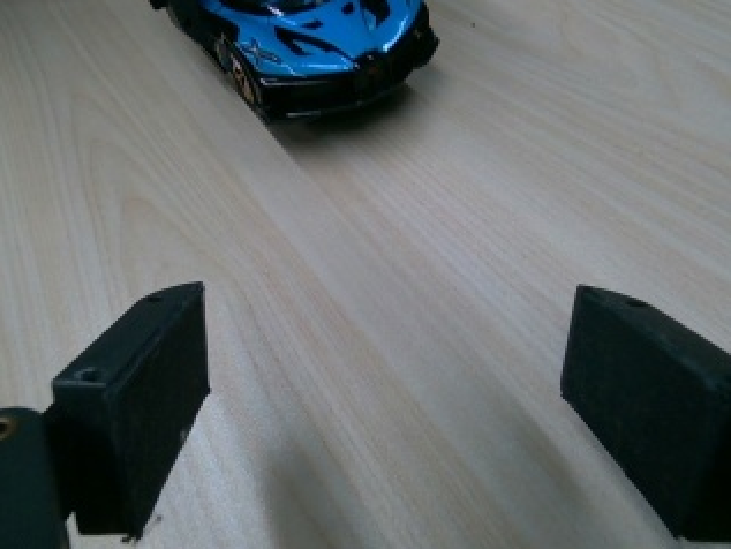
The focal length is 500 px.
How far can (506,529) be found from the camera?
102mm

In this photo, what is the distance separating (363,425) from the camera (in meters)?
0.12

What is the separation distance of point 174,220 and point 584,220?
0.13m

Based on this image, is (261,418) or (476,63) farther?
(476,63)

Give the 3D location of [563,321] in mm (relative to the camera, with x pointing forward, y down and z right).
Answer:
(127, 12, 49)

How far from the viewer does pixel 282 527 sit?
107 mm

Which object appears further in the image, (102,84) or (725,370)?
(102,84)

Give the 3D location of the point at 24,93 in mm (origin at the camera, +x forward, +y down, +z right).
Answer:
(220, -84, -157)

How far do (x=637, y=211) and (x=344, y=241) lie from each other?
8.2cm

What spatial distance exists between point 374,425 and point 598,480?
48 millimetres

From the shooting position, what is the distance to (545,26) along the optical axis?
0.652ft

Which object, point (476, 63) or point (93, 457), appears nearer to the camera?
point (93, 457)

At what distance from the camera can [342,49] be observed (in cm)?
15.8

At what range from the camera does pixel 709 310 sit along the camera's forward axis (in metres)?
0.12

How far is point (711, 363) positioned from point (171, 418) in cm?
7.6

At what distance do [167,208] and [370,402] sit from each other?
0.10m

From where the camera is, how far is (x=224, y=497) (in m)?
0.11

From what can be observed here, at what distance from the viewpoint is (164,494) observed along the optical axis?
0.11 m

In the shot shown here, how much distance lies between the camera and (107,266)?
15.5 cm

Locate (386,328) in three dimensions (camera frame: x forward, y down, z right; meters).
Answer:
(0.131, 0.014, 0.005)

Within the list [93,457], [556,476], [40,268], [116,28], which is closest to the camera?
[93,457]

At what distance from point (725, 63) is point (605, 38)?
3.9cm

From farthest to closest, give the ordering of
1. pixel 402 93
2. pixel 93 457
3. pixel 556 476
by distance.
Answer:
pixel 402 93 → pixel 556 476 → pixel 93 457
